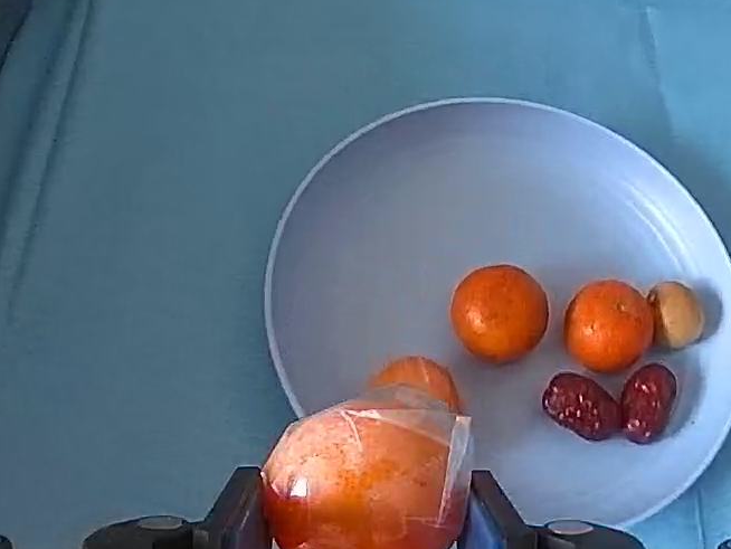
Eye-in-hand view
<question>If the orange fruit seen at column 501, row 304 were moved slightly rightward in the frame, would it get farther from the plastic-wrapped orange-red fruit seen at column 364, row 486 in the image?</question>
<answer>yes</answer>
<question>A robot computes the horizontal offset from the plastic-wrapped orange-red fruit seen at column 364, row 486 to the orange fruit seen at column 501, row 304 in image pixels, with x increasing rightward. Is that offset negative or positive?</question>
<answer>positive</answer>
<question>In pixel coordinates with the origin at the top-left and y increasing downward, which has the smaller y value: the plastic-wrapped orange-red fruit seen at column 364, row 486 or the orange fruit seen at column 501, row 304?</question>
<answer>the orange fruit</answer>
<question>If this photo were flipped upside down, would the orange fruit seen at column 501, row 304 appear above the plastic-wrapped orange-red fruit seen at column 364, row 486?</question>
<answer>no</answer>
